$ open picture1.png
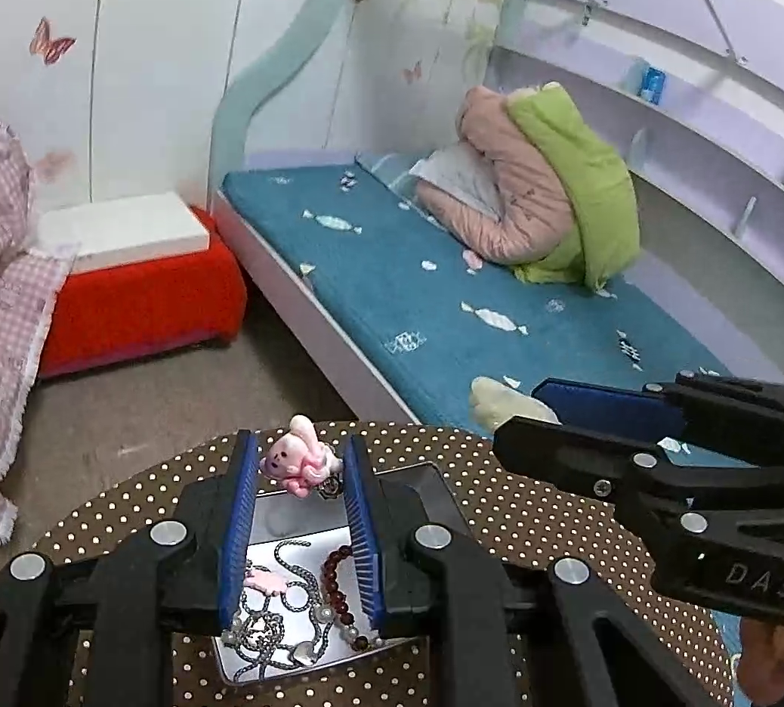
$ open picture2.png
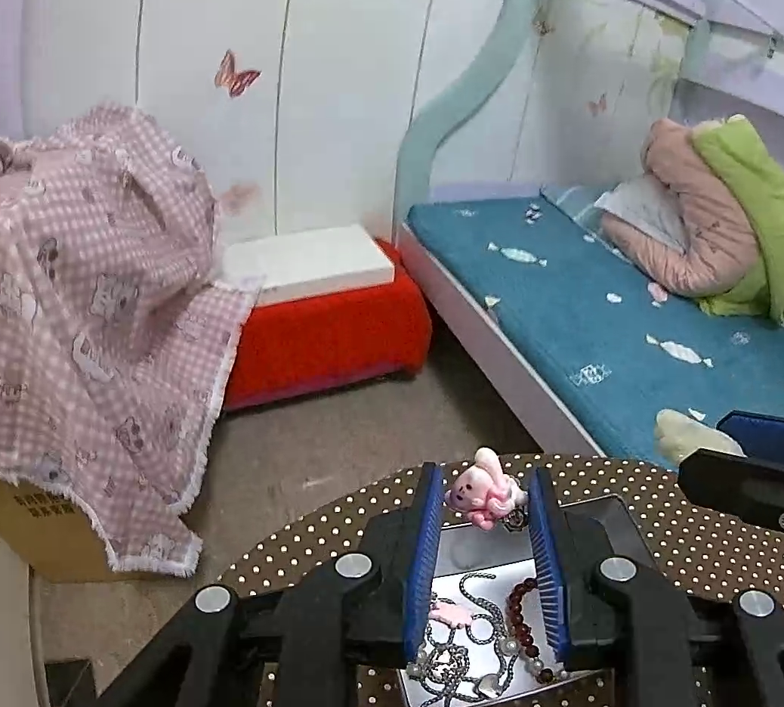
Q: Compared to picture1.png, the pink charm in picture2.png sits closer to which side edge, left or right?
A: Right.
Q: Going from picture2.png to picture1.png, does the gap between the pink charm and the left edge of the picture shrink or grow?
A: Shrink.
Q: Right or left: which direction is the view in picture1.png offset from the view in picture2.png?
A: Right.
